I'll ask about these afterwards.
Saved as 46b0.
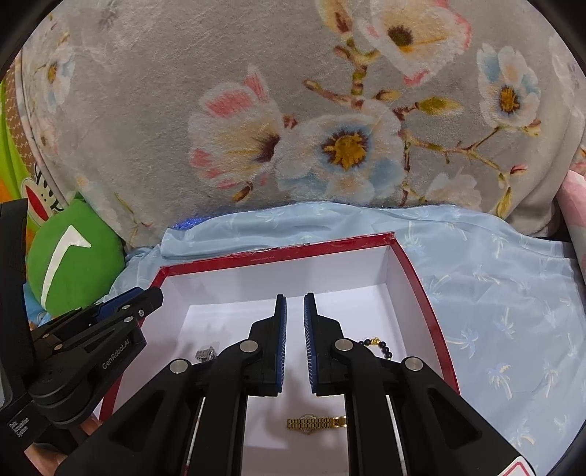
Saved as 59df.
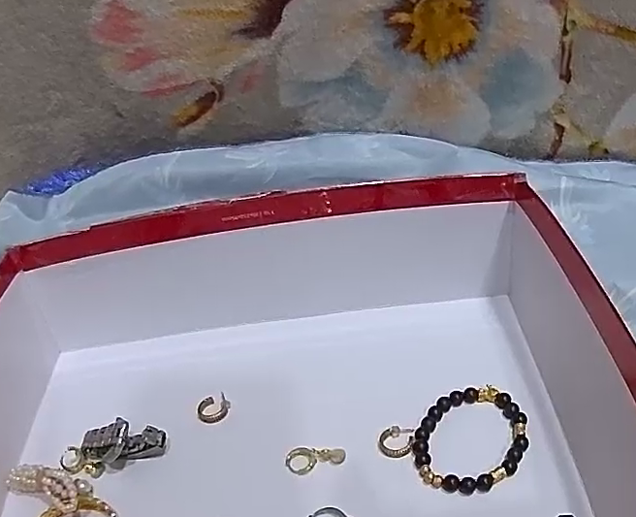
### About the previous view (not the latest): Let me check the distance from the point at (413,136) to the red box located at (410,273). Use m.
0.216 meters.

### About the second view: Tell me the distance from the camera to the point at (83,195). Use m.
0.491 meters.

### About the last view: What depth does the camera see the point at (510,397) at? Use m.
0.308 meters.

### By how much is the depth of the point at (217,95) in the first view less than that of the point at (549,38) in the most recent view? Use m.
0.158 meters.

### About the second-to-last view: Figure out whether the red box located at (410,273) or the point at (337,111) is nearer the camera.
The red box located at (410,273).

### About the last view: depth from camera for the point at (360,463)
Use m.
0.285 meters.

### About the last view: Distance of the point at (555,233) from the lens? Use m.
0.292 meters.

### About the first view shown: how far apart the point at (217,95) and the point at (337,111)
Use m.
0.168 meters.

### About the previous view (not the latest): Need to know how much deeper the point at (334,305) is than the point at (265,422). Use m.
0.107 meters.

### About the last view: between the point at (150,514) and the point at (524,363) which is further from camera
The point at (524,363).

